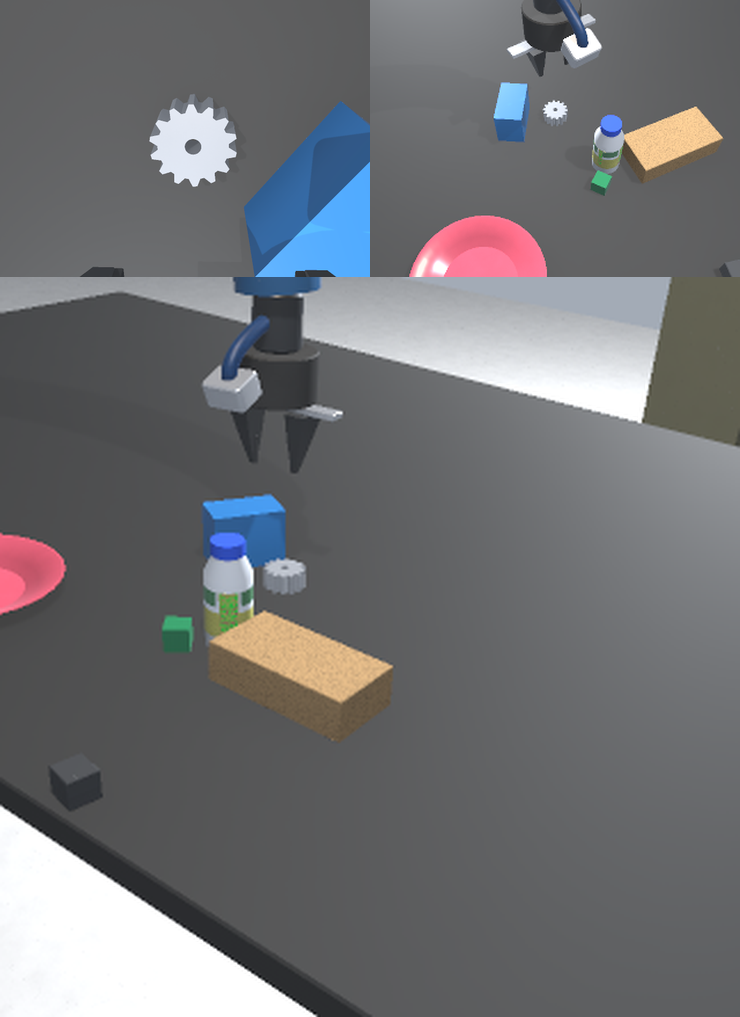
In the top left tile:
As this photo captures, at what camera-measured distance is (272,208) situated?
0.200 m

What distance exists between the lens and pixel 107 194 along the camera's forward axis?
233 millimetres

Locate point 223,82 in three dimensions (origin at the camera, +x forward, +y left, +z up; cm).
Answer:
(20.8, -1.9, 2.8)

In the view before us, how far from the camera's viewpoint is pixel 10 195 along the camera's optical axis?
23.6 cm

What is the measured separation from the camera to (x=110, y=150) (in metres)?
0.224

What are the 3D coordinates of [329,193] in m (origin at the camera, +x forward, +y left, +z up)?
(0.165, -0.057, -0.022)

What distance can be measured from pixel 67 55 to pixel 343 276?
162 mm

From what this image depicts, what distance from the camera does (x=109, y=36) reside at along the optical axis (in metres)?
0.203

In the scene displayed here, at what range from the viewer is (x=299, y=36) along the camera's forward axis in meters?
0.198

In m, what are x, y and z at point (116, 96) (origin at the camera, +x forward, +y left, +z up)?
(0.213, 0.035, 0.021)

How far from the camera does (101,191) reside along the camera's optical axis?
0.232 m

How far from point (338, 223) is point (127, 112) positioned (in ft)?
0.374

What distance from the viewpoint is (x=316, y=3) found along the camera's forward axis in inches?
7.59

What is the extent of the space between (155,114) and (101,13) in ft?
0.183

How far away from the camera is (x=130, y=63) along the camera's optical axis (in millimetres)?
207
